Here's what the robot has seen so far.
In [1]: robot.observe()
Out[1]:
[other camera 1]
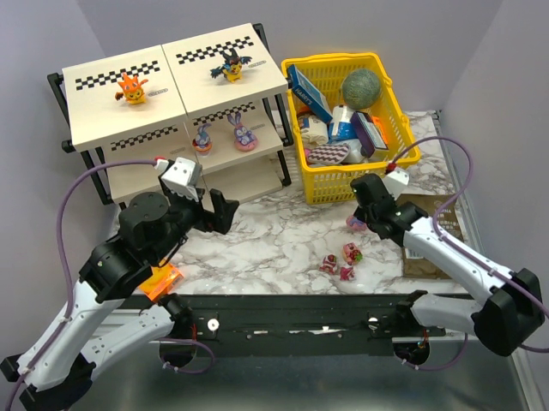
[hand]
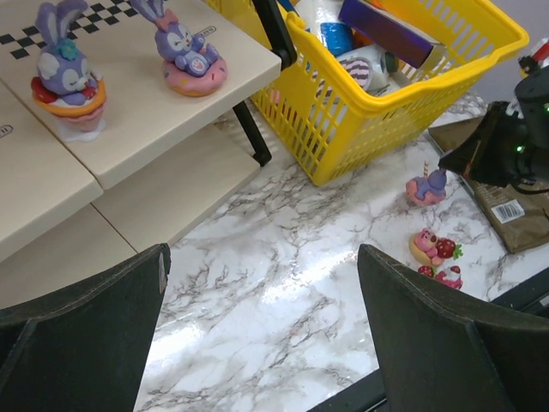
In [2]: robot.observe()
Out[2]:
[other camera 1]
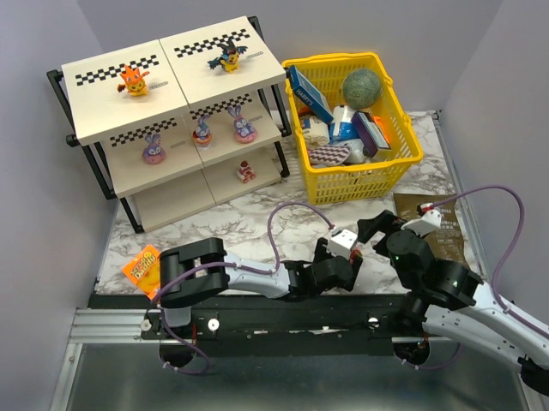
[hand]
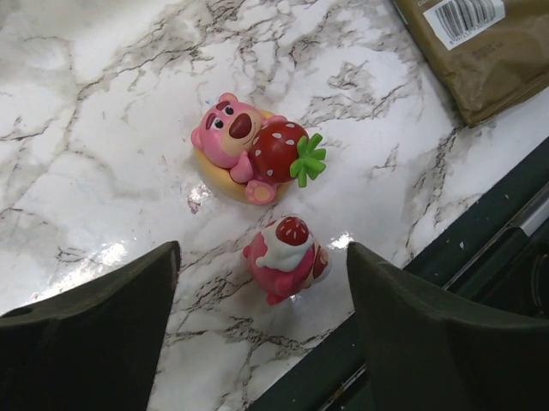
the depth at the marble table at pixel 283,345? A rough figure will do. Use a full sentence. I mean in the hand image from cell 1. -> The marble table at pixel 283,345 is at a depth of 46 centimeters.
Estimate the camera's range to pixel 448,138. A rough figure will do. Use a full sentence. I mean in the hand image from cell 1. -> In camera coordinates, pixel 448,138 has a depth of 65 centimeters.
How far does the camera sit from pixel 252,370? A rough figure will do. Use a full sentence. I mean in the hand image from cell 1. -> Pixel 252,370 sits 44 centimeters from the camera.
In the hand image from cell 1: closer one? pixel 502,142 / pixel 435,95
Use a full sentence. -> Between pixel 435,95 and pixel 502,142, the nearer to the camera turns out to be pixel 502,142.
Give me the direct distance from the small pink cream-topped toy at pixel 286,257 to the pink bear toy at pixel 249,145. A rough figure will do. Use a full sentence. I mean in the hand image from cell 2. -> The real-world distance between the small pink cream-topped toy at pixel 286,257 and the pink bear toy at pixel 249,145 is approximately 6 centimeters.
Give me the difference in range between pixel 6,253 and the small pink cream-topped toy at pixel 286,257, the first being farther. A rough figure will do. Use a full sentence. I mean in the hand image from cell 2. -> Relative to the camera, pixel 6,253 is deeper than the small pink cream-topped toy at pixel 286,257 by 3 centimeters.
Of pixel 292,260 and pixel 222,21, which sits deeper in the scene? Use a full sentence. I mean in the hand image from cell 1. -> Seen from the camera, of pixel 292,260 and pixel 222,21 the further one is pixel 292,260.
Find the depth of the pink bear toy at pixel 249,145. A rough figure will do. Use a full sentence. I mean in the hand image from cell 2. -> The pink bear toy at pixel 249,145 sits 17 centimeters from the camera.
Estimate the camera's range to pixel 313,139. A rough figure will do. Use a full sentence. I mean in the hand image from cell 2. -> Pixel 313,139 appears at a camera distance of 16 centimeters.
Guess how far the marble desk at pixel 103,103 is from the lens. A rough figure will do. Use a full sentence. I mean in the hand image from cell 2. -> The image puts the marble desk at pixel 103,103 at a depth of 19 centimeters.
